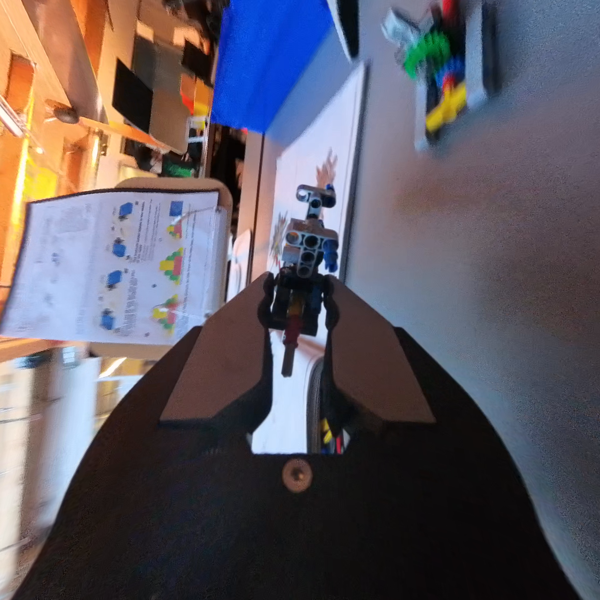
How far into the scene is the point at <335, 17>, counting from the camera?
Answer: 14.5 cm or so.
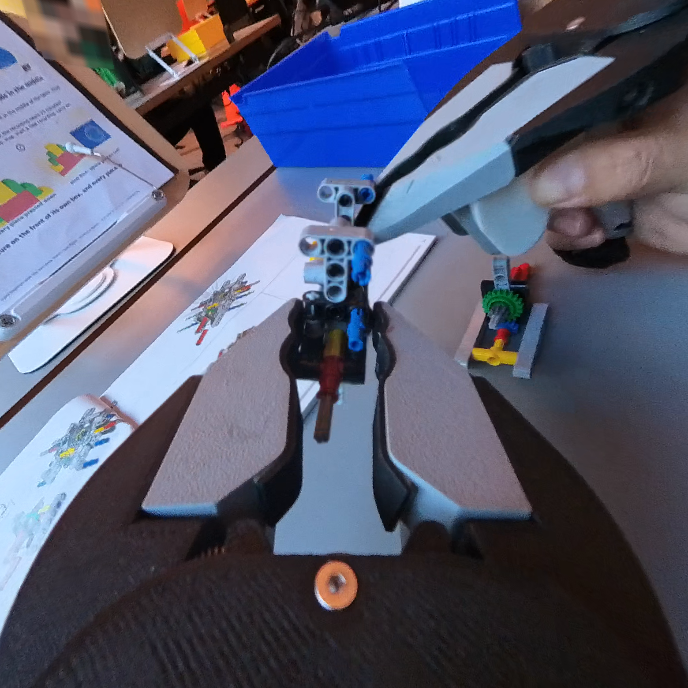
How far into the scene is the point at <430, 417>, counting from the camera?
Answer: 8.2 cm or so.
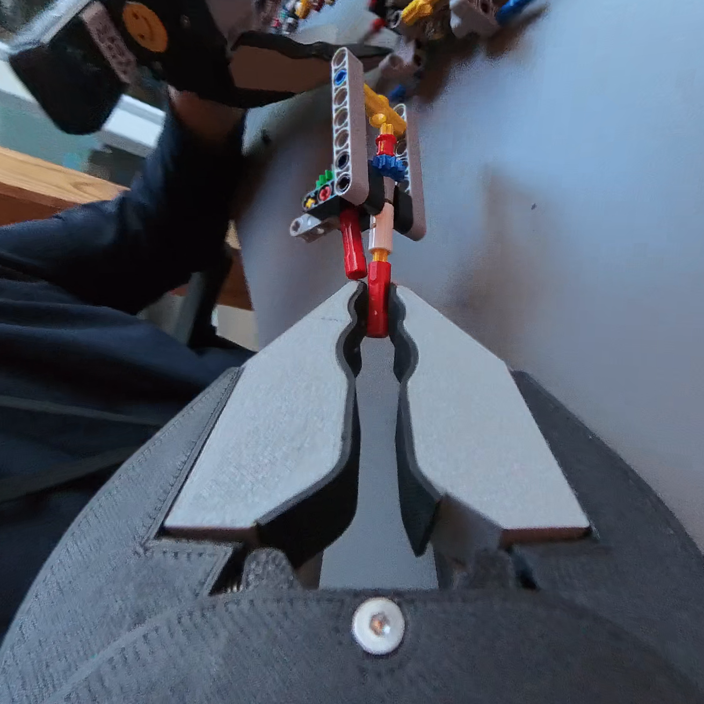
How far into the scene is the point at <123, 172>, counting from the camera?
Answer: 437.9 cm or so.
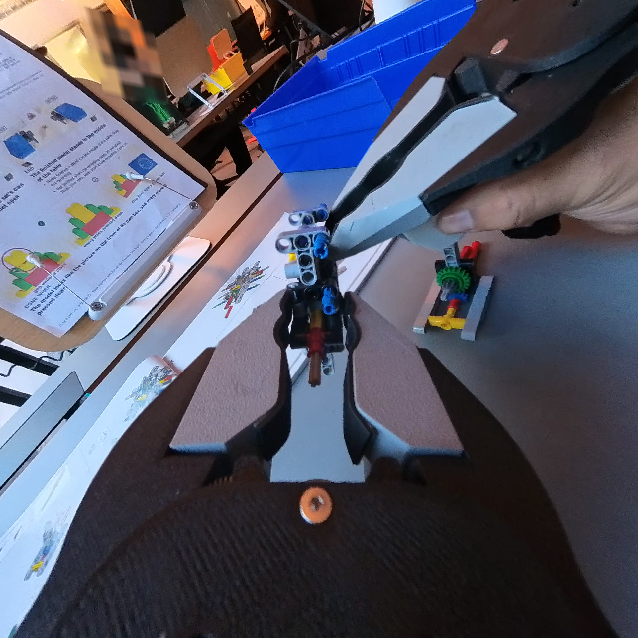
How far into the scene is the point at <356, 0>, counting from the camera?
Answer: 214.3 cm or so.
